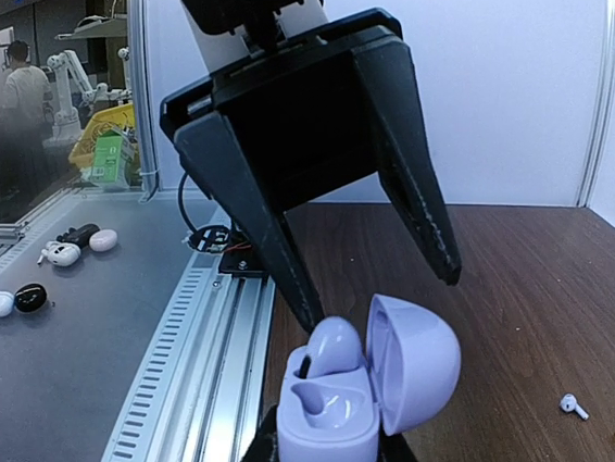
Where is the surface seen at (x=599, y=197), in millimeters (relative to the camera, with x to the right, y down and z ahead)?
(698, -78, 686)

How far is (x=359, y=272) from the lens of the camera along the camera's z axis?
49.3 cm

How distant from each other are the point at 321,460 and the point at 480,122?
754 mm

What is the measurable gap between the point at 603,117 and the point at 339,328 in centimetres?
91.8

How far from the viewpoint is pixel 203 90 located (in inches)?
5.15

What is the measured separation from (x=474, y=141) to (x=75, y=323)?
75.8 centimetres

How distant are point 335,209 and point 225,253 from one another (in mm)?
241

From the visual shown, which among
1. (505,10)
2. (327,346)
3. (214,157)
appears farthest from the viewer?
(505,10)

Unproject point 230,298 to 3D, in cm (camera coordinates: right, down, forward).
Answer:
(-9.3, 8.2, 43.9)

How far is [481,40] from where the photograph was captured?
23.38 inches

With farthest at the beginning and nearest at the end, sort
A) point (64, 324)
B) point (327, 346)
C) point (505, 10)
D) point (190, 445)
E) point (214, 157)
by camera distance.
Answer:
point (505, 10) > point (64, 324) > point (190, 445) > point (214, 157) > point (327, 346)

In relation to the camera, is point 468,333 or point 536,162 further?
point 536,162

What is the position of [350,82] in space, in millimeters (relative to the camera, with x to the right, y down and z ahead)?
(15, -54, 126)

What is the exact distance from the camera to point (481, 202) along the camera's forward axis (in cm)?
75.3

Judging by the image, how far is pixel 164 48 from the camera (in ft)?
2.019

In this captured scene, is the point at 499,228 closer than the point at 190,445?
No

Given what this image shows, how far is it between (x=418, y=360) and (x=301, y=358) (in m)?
0.034

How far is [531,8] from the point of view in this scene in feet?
1.811

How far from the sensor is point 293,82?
0.388 ft

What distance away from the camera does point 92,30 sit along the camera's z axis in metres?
0.646

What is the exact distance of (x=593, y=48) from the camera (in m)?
0.576

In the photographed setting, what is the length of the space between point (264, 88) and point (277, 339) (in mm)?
311
